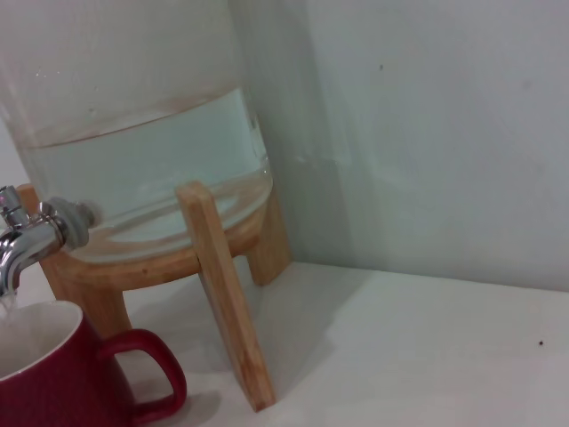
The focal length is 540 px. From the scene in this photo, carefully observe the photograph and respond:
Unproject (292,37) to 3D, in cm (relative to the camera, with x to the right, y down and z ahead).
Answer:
(0.2, -13.2, 40.2)

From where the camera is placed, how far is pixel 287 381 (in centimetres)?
35.2

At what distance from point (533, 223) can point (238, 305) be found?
0.692ft

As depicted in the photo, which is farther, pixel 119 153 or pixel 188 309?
pixel 188 309

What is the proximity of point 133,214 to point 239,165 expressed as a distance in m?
0.07

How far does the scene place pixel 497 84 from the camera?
0.34m

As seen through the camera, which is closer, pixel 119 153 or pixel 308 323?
pixel 119 153

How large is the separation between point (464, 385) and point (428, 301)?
9.3 cm

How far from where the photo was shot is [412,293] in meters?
0.41

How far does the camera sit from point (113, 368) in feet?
1.03

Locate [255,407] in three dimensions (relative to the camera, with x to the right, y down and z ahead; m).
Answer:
(-0.021, 0.117, 0.331)

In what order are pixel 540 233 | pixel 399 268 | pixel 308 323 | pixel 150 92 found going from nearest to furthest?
pixel 150 92 < pixel 540 233 < pixel 308 323 < pixel 399 268

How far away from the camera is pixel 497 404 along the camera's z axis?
11.68 inches

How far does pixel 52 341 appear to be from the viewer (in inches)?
12.93

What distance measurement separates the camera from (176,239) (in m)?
0.32

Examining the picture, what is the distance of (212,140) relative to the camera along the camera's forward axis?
31.8 centimetres

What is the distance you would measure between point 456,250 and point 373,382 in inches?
5.17
